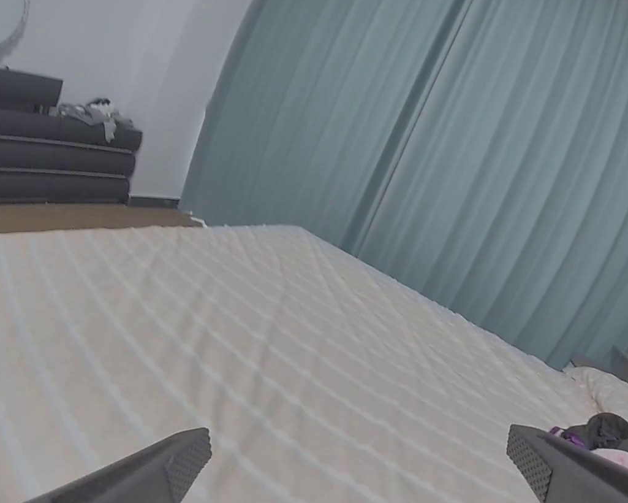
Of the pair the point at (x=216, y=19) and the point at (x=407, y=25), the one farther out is the point at (x=216, y=19).
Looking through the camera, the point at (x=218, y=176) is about 2.29 m away.
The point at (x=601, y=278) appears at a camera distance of 1.22 m.
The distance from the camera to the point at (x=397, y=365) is 0.72 m.
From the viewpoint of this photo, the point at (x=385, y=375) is 0.67 m away.
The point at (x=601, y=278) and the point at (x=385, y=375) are 1.42 m apart.
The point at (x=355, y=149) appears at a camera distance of 1.78 m.
